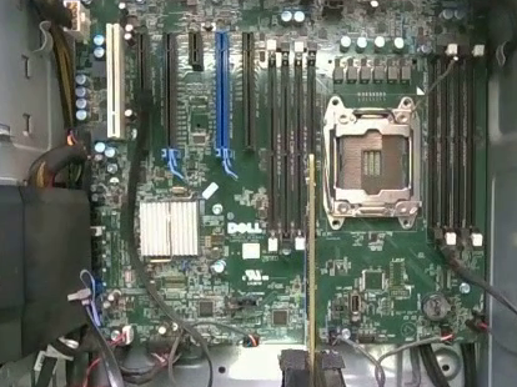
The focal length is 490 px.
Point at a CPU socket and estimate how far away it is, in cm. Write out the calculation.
Pixel: (371, 142)
Edges: (372, 107), (372, 216)
Span in the image = 216 - 107 = 109 px
Real span ≈ 8.5 cm
Distance from the camera = focal length · real span / span in the image = 490 · 8.5 / 109 = 38.2 cm
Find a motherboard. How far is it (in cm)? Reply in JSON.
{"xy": [291, 214], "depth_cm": 38.7}
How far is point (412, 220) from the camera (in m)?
0.39
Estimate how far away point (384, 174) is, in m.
0.39
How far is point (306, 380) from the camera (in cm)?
13.1
